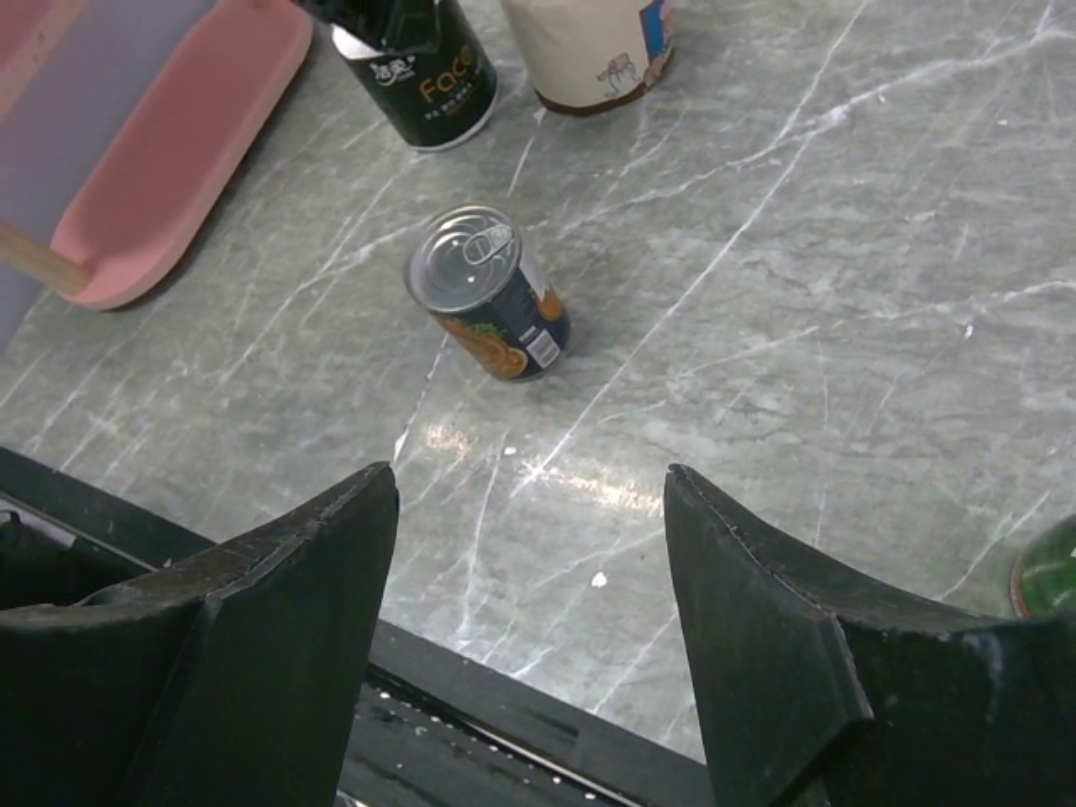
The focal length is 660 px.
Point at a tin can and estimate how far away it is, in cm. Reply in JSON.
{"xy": [473, 273], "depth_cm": 38.1}
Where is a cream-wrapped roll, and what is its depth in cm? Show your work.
Location: (596, 54)
Endpoints: (523, 57), (666, 57)
Apparent size = 666 − 523 = 143 px
Real size ≈ 11.1 cm
Distance = focal length × real size ÷ apparent size = 660 × 11.1 ÷ 143 = 51.2 cm
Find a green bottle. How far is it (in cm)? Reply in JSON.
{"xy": [1044, 572], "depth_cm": 28.6}
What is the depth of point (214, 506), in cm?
51.8
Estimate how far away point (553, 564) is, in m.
0.415
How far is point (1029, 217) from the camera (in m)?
0.398
